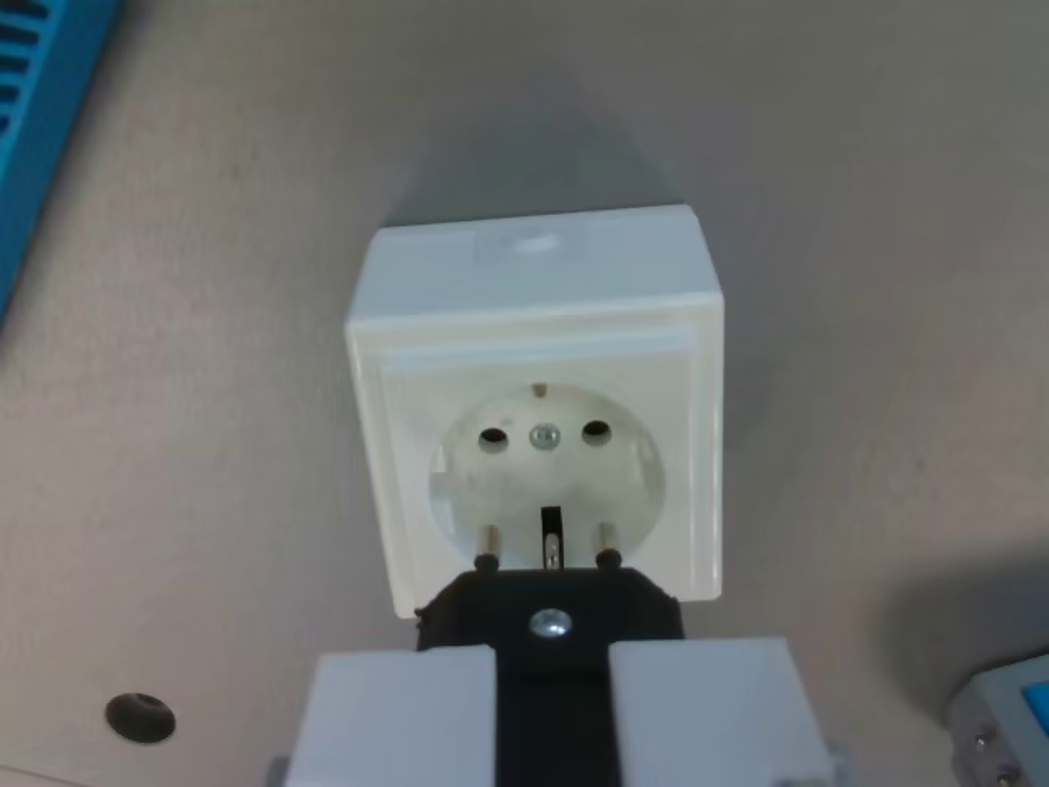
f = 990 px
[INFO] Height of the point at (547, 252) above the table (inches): 0.9
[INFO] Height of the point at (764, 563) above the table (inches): 0.0
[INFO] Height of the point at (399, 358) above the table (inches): 2.0
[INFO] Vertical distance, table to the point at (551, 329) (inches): 2.0
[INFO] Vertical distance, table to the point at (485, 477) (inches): 1.4
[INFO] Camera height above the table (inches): 7.7
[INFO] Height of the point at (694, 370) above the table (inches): 2.0
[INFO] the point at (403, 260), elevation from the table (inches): 0.8
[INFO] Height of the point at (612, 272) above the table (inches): 1.4
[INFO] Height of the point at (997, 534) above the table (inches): 0.0
